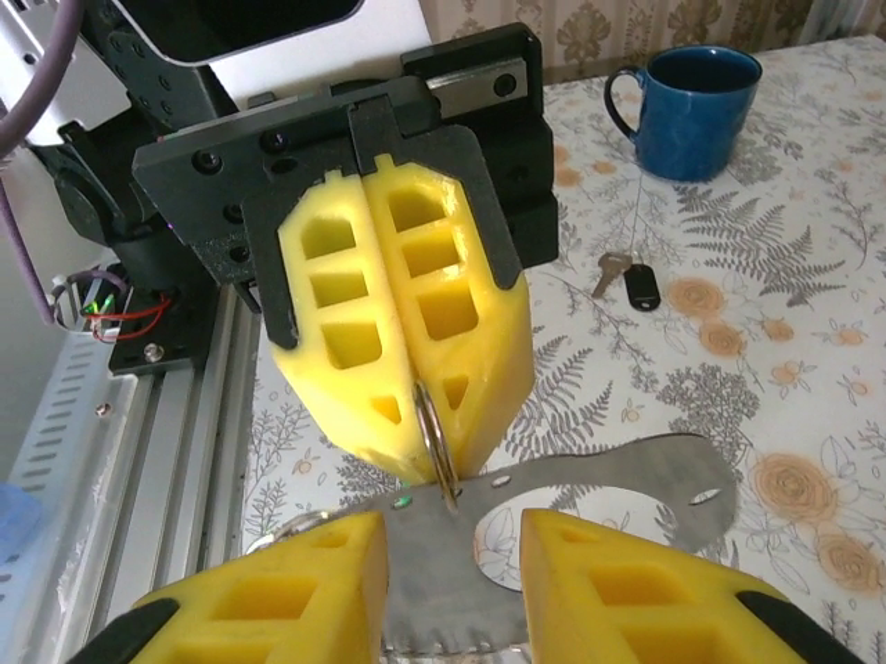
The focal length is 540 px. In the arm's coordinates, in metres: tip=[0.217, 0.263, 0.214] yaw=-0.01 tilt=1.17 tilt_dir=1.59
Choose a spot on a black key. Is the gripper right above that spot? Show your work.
Black key: pixel (641, 285)
Where the gripper would land: below the image
Error right in the image: about 0.132 m
Error up in the image: about 0.256 m
Image right, in the arm's axes = (cos(yaw), sin(yaw)) = (cos(-0.01), sin(-0.01)) = (1.000, -0.010)
Image up, in the arm's axes = (-sin(yaw), cos(yaw)) = (0.010, 1.000)
Move = error right * image right + error up * image up = 0.132 * (1.000, -0.010) + 0.256 * (0.010, 1.000) = (0.135, 0.255) m
Target = tip + move = (0.217, 0.263) + (0.135, 0.255) = (0.352, 0.518) m
Distance to move = sqrt(0.135^2 + 0.255^2) = 0.289 m
Lined up (within 0.02 m)? 0.289 >= 0.02, so no
